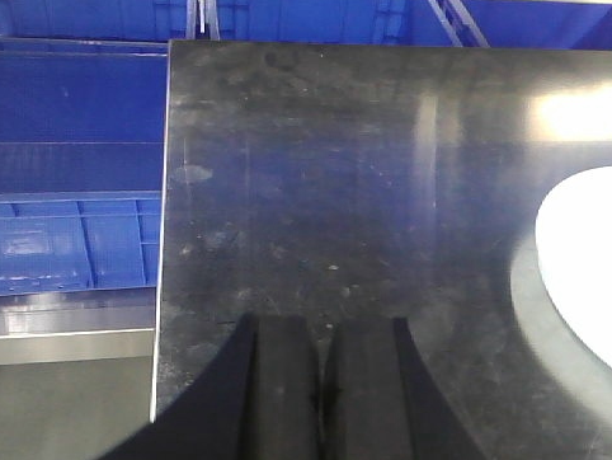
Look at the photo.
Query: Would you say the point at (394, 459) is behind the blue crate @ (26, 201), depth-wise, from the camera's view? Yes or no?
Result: No.
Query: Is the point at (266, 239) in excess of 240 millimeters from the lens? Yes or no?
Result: Yes.
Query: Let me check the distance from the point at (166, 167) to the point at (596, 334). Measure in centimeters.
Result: Estimated: 26.0 centimeters.
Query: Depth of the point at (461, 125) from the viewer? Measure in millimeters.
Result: I'd say 450 millimeters.
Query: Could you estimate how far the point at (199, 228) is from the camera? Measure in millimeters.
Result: Looks like 354 millimeters.
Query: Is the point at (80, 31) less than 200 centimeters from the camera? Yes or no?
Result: Yes.
